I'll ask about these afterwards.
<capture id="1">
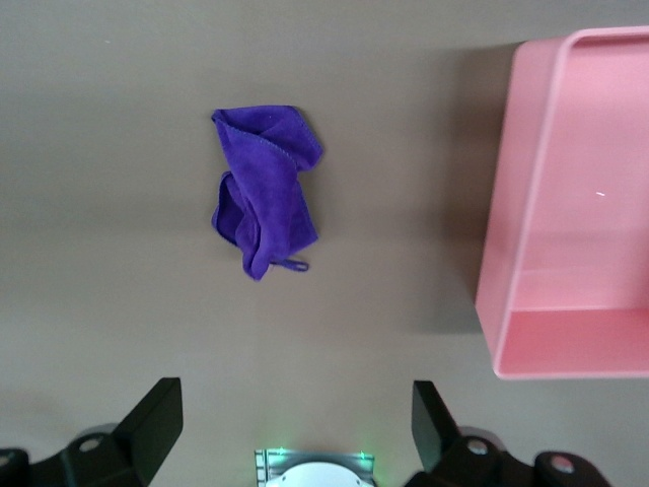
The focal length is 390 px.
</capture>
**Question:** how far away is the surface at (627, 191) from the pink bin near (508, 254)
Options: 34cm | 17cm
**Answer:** 17cm

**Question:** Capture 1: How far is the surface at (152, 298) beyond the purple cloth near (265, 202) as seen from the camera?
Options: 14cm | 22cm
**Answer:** 14cm

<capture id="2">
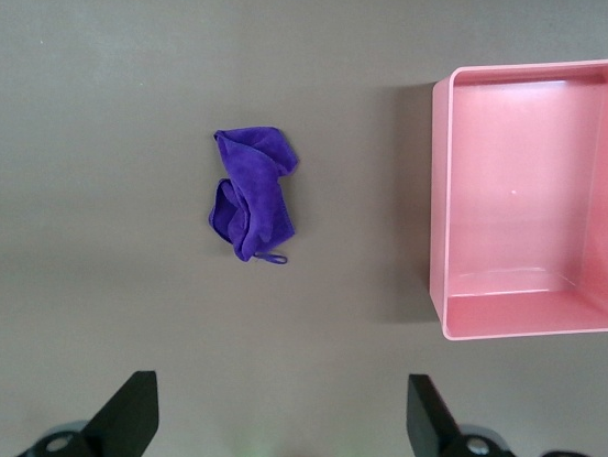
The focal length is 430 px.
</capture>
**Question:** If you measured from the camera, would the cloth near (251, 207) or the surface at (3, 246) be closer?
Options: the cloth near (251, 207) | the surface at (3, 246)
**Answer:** the cloth near (251, 207)

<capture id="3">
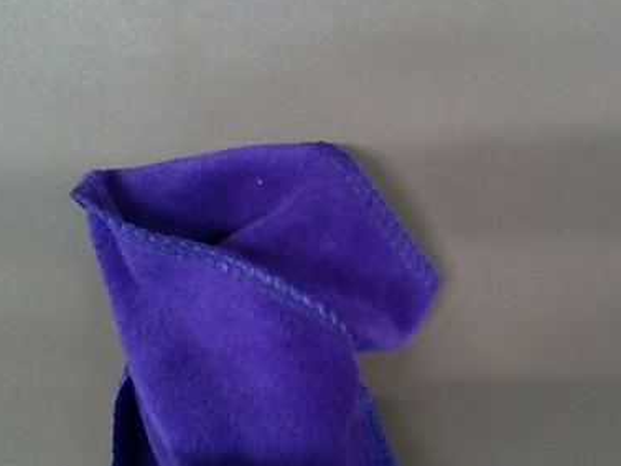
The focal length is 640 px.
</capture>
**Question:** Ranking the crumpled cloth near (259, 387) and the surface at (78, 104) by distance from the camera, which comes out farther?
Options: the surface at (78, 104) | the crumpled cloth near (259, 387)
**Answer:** the surface at (78, 104)

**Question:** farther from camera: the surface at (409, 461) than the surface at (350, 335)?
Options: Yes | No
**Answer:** Yes

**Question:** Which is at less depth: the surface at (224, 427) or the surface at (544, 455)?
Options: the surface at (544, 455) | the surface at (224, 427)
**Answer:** the surface at (224, 427)

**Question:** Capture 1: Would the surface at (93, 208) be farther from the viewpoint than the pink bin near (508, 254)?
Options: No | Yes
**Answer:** Yes

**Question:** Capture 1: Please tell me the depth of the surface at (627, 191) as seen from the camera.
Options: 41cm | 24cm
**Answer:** 41cm

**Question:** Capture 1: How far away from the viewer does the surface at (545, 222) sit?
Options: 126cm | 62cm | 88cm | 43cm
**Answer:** 43cm

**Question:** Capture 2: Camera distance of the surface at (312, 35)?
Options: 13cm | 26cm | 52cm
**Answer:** 52cm

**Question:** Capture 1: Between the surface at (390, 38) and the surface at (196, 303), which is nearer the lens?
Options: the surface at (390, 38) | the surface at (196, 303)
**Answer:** the surface at (390, 38)

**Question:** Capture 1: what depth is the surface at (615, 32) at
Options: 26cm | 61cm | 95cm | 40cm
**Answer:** 26cm

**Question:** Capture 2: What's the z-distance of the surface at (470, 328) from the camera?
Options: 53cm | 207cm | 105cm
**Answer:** 53cm

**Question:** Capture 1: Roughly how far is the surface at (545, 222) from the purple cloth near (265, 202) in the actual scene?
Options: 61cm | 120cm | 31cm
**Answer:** 31cm

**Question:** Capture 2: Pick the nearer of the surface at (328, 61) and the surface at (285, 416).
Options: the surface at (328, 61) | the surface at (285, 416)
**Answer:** the surface at (328, 61)

